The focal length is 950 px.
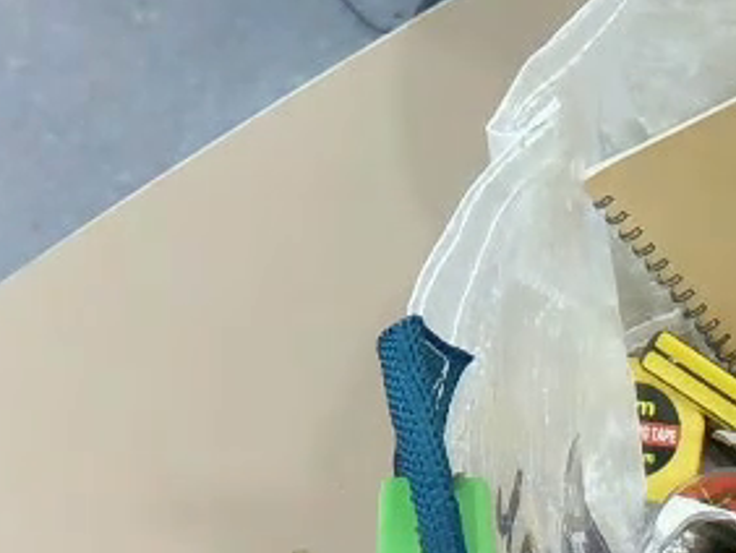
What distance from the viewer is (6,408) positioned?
1.397 ft

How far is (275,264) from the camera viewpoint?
42.3 centimetres

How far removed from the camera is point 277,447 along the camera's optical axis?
40.4cm

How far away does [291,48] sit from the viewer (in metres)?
1.499

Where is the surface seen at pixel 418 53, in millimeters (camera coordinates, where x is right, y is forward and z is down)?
(23, 434, -104)

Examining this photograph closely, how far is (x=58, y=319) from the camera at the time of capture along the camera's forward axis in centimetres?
43.2

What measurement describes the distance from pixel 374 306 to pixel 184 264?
91 millimetres

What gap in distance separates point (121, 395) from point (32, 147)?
1.221 m

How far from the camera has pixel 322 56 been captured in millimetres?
1487

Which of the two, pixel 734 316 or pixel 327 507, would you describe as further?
pixel 327 507

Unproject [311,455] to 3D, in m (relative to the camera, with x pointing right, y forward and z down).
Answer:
(-0.025, 0.401, 0.077)

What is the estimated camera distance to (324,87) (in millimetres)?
437

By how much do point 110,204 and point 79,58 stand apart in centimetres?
28.6

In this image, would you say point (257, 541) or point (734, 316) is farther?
point (257, 541)

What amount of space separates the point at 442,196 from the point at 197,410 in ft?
0.474

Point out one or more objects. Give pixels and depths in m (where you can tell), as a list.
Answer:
- yellow tape measure [666,444]: 0.307 m
- navy strap [429,429]

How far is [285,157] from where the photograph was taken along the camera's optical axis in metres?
0.433

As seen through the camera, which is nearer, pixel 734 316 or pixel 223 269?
pixel 734 316
